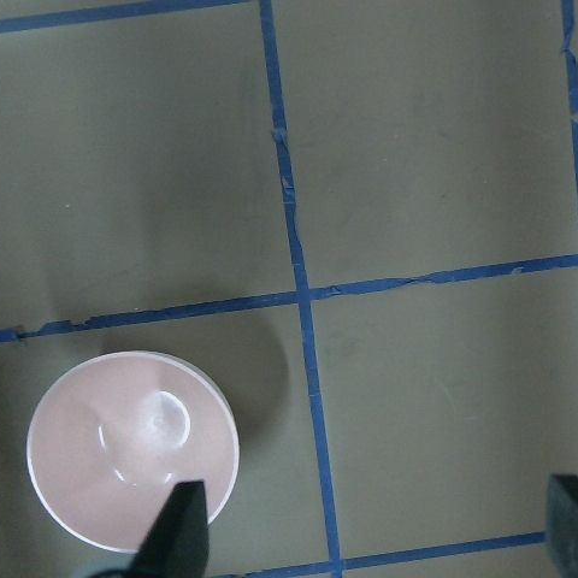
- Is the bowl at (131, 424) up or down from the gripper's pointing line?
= down
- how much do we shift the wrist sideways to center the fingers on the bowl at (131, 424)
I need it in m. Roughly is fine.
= left 0.18
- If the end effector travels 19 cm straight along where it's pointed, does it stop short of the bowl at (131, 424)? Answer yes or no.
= Yes.
